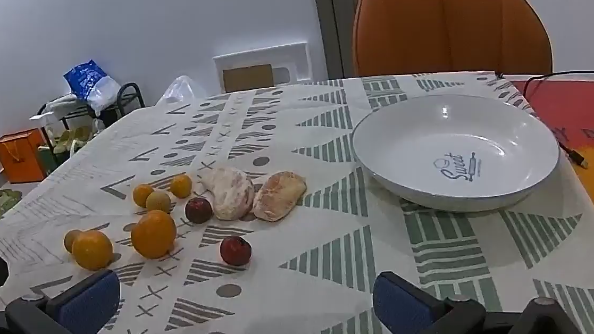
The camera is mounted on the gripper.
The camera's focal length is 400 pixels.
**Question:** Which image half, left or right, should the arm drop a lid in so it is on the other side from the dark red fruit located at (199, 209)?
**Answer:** Right

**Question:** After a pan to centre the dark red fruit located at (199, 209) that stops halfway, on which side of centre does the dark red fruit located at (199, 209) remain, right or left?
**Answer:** Left

